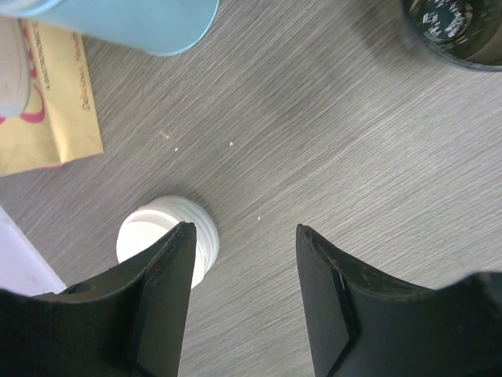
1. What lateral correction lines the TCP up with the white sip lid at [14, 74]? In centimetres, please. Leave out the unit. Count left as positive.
+17.0
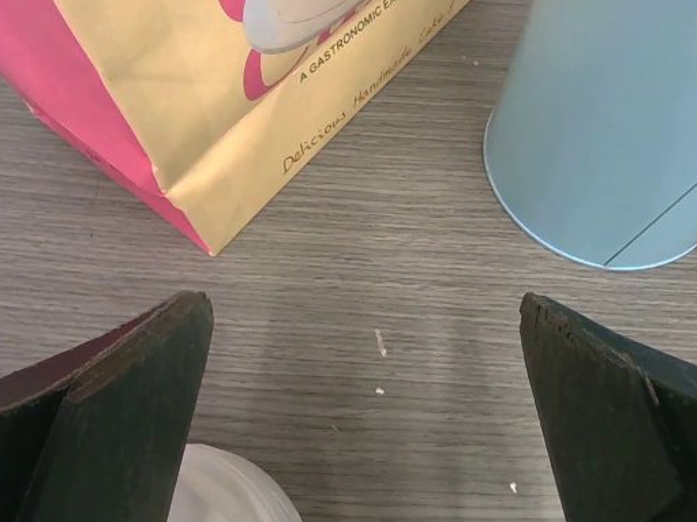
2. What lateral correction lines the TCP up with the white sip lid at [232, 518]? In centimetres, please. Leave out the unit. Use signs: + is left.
+3.4
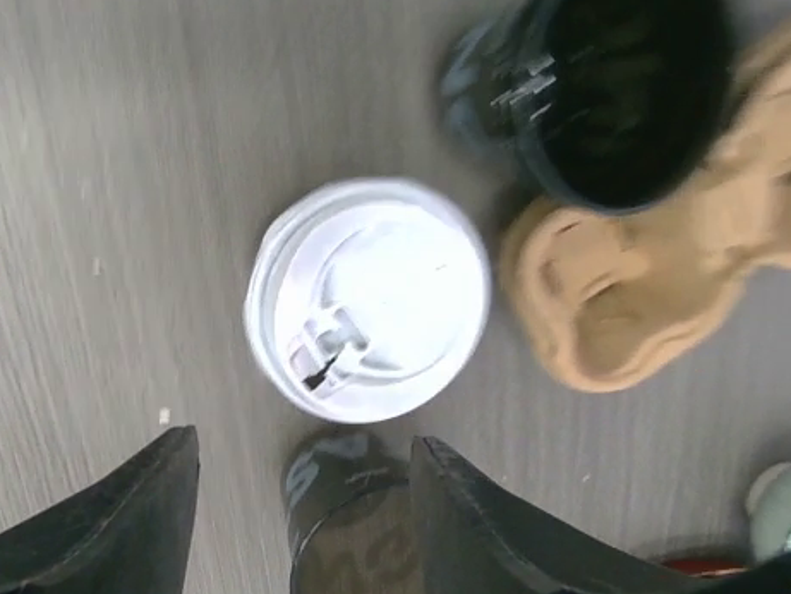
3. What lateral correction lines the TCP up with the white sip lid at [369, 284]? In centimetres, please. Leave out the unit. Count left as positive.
-2.2
